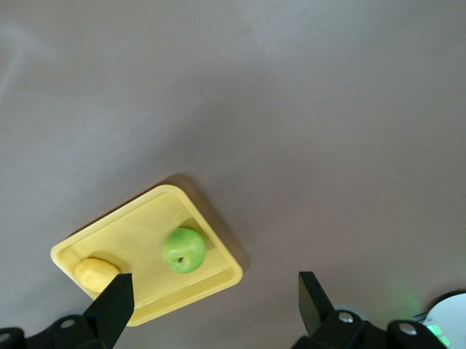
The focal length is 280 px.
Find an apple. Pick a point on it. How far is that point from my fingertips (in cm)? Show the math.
Where the fingertips would meet: at (216, 278), depth ~ 16.4 cm
Apple: at (185, 247), depth ~ 50.0 cm
Ahead = object depth - fingertip depth = 50.0 - 16.4 = 33.6 cm
Right of the fingertips ~ -7.7 cm
Down from the fingertips ~ 6.8 cm
Distance = sqrt(ahead**2 + right**2 + down**2) = sqrt(33.6**2 + (-7.7)**2 + 6.8**2) = 35.1 cm
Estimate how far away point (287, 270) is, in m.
0.60
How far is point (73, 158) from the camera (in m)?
0.51
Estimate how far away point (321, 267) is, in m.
0.59
